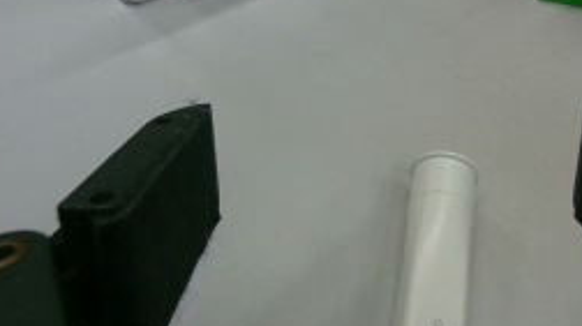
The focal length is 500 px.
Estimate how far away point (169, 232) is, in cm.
7.6
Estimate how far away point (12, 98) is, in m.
0.200
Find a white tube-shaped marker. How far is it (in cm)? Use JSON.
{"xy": [435, 278], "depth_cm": 15.4}
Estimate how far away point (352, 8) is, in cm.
29.1
